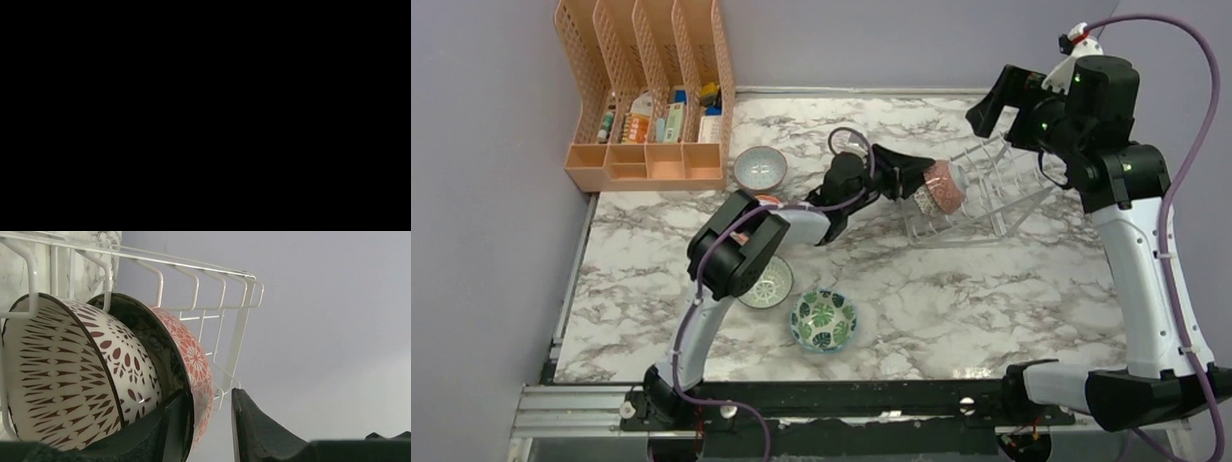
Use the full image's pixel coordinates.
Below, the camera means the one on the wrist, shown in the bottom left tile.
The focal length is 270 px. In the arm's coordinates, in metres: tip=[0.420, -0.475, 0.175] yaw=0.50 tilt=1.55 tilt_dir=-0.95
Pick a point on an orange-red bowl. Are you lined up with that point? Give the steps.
Orange-red bowl: at (195, 364)
Going straight down, the gripper lands at: (208, 394)
Gap right in the image ≈ 0.017 m (measured in the arm's xy plane; from this camera angle, the point appears left of the landing spot)
Gap up in the image ≈ -0.005 m (measured in the arm's xy plane; from this camera angle, the point appears above the landing spot)
Image right, in the arm's axes = (cos(yaw), sin(yaw)) = (cos(0.50), sin(0.50)) = (0.878, 0.479)
Image up, in the arm's axes = (-sin(yaw), cos(yaw)) = (-0.479, 0.878)
Move = gap right × image right + gap up × image up = 0.017 × (0.878, 0.479) + (-0.005) × (-0.479, 0.878) = (0.017, 0.004) m
Goal = tip + move = (0.420, -0.475) + (0.017, 0.004) = (0.437, -0.471) m
Distance to move = √(0.017² + 0.004²) = 0.017 m
Lined up (within 0.02 m)? 0.017 < 0.02, so yes
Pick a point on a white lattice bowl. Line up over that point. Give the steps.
White lattice bowl: at (73, 378)
Going straight down, the gripper lands at: (208, 394)
Gap right in the image ≈ -0.034 m
Gap up in the image ≈ -0.029 m (measured in the arm's xy plane; from this camera angle, the point appears above the landing spot)
Image right, in the arm's axes = (cos(yaw), sin(yaw)) = (cos(0.50), sin(0.50)) = (0.878, 0.479)
Image up, in the arm's axes = (-sin(yaw), cos(yaw)) = (-0.479, 0.878)
Move = gap right × image right + gap up × image up = -0.034 × (0.878, 0.479) + (-0.029) × (-0.479, 0.878) = (-0.016, -0.042) m
Goal = tip + move = (0.420, -0.475) + (-0.016, -0.042) = (0.404, -0.517) m
Distance to move = √((-0.016)² + (-0.042)²) = 0.045 m
Already lined up (within 0.02 m)? 0.045 ≥ 0.02, so no
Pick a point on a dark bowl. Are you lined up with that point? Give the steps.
Dark bowl: at (146, 340)
Going straight down, the gripper lands at: (208, 394)
Gap right in the image ≈ 0.022 m (measured in the arm's xy plane; from this camera angle, the point appears left of the landing spot)
Gap up in the image ≈ -0.012 m (measured in the arm's xy plane; from this camera angle, the point appears above the landing spot)
Image right, in the arm's axes = (cos(yaw), sin(yaw)) = (cos(0.50), sin(0.50)) = (0.878, 0.479)
Image up, in the arm's axes = (-sin(yaw), cos(yaw)) = (-0.479, 0.878)
Move = gap right × image right + gap up × image up = 0.022 × (0.878, 0.479) + (-0.012) × (-0.479, 0.878) = (0.025, 0.000) m
Goal = tip + move = (0.420, -0.475) + (0.025, 0.000) = (0.445, -0.475) m
Distance to move = √(0.025² + 0.000²) = 0.025 m
Lined up (within 0.02 m)? 0.025 ≥ 0.02, so no
